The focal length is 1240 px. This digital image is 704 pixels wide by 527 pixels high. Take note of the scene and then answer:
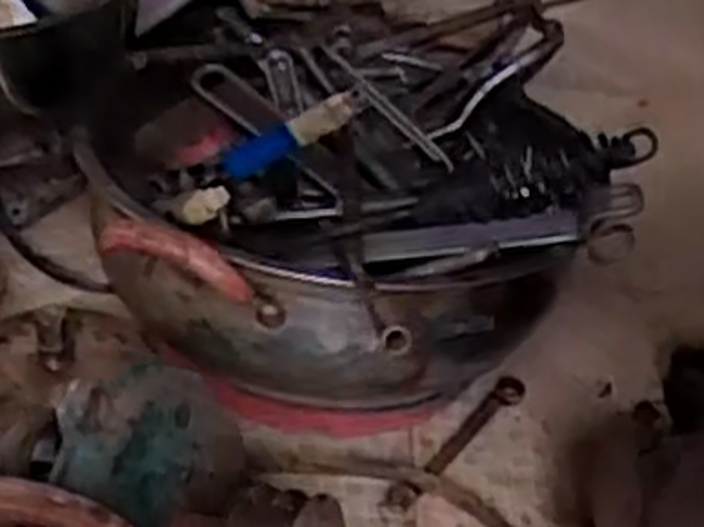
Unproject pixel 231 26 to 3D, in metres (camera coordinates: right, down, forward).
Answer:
(-0.084, -0.166, 0.873)

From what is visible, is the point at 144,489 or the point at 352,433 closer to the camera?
the point at 144,489

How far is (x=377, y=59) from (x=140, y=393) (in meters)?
0.406

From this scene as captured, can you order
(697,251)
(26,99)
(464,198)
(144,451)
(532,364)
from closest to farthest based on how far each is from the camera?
1. (144,451)
2. (464,198)
3. (26,99)
4. (532,364)
5. (697,251)

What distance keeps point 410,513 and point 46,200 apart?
0.374m

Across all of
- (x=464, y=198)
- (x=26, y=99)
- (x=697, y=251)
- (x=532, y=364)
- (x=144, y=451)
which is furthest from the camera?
(x=697, y=251)

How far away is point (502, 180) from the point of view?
62.7 cm

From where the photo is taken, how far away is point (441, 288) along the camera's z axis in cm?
63.8

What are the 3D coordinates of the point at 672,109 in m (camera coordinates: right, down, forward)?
(0.275, -0.132, 1.105)

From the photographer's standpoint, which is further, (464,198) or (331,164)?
(331,164)

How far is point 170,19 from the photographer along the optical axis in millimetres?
1053

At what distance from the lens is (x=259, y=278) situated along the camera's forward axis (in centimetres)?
63.1

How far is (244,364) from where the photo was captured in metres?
0.673

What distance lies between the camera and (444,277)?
25.00 inches

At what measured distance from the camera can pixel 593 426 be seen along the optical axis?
77.8 cm

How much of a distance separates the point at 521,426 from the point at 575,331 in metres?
0.095

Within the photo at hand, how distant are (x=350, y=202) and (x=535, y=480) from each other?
195 mm

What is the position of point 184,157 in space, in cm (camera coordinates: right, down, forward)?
(-11.0, -7.0, 81.6)

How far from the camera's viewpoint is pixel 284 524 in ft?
1.716

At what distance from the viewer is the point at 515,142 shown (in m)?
0.883

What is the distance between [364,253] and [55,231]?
0.293m

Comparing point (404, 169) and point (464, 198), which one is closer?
point (464, 198)

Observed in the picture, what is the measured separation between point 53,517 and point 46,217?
1.690 feet
